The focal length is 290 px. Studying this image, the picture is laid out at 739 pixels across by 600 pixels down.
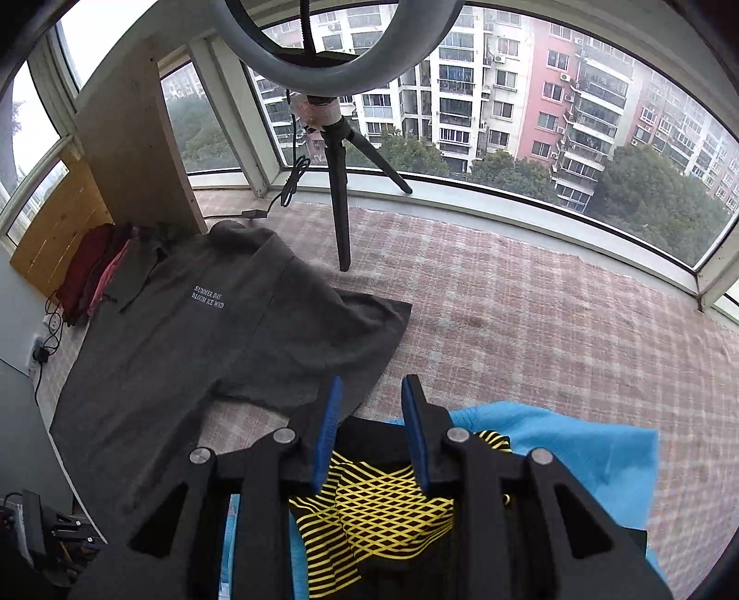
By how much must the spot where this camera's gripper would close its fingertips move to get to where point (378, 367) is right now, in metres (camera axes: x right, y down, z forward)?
(0.009, 0.026, 0.163)

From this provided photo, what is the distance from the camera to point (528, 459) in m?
0.06

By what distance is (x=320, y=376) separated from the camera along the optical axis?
0.960 ft

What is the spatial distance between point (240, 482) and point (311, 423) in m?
0.03

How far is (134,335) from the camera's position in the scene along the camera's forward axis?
1.164ft

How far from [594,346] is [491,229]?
0.707 ft

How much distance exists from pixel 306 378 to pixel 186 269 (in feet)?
0.97

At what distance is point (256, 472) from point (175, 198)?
525 millimetres

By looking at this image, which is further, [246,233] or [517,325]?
[246,233]

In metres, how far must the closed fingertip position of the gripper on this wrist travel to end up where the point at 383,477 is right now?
0.13

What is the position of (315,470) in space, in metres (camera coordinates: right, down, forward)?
(-0.015, 0.046, 0.069)

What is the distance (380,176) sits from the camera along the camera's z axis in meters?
0.43

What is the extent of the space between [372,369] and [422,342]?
62mm

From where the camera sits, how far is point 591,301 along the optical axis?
0.930 ft

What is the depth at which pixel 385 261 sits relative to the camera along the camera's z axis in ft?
1.20

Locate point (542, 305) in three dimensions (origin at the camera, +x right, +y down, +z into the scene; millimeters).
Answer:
(208, -2, 297)

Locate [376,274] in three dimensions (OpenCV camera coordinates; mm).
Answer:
(9, -41, 357)

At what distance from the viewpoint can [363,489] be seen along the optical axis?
0.639 feet

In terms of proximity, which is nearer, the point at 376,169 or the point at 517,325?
the point at 517,325

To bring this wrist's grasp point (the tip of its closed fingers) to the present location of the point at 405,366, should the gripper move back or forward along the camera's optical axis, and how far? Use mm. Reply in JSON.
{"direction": "forward", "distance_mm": 163}

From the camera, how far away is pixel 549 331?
278 mm

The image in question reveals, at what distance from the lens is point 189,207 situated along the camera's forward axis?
0.41 meters

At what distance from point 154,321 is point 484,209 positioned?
538 mm

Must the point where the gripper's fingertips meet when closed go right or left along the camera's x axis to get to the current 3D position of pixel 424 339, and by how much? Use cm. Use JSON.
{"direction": "right", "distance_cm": 5.9}

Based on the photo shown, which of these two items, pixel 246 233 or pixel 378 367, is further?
pixel 246 233
